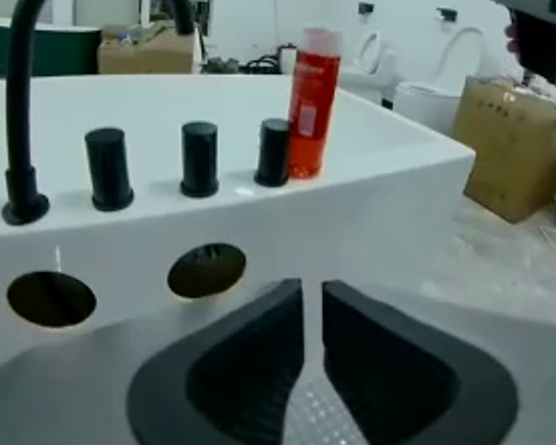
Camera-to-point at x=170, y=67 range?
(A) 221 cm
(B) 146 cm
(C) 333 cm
A
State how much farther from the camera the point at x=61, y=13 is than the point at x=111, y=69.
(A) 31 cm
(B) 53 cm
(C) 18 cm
B
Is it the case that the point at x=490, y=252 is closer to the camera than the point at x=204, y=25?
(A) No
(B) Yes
B
